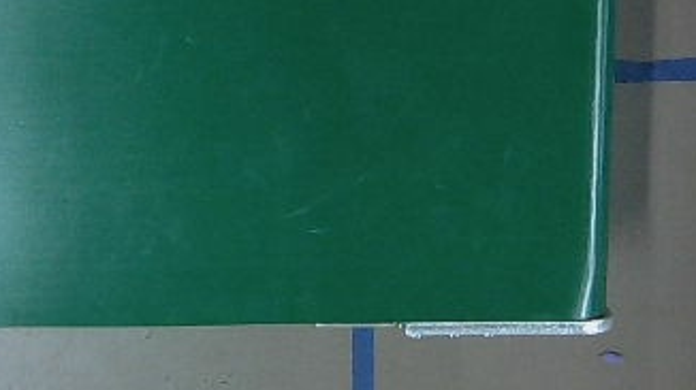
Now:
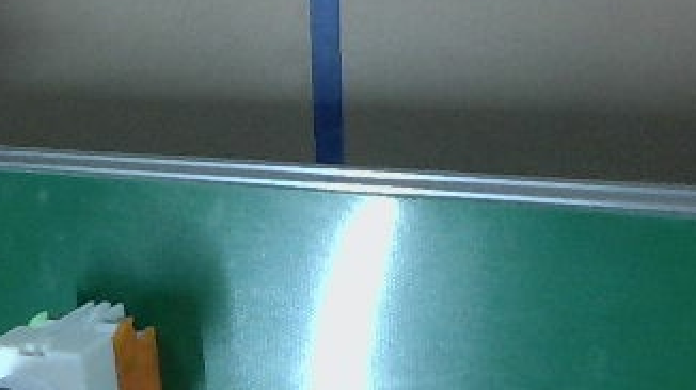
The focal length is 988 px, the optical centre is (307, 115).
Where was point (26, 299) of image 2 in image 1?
out of view
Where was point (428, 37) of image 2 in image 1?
out of view
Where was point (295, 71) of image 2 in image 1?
out of view
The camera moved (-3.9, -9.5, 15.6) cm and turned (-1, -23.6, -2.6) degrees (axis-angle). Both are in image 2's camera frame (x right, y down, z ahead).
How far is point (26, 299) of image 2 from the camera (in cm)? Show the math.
Match in image 1: out of view, so can't triangulate
Estimated depth ≈ 29.1 cm
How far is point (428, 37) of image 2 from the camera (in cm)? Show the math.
Match in image 1: out of view, so can't triangulate
Estimated depth ≈ 29.9 cm
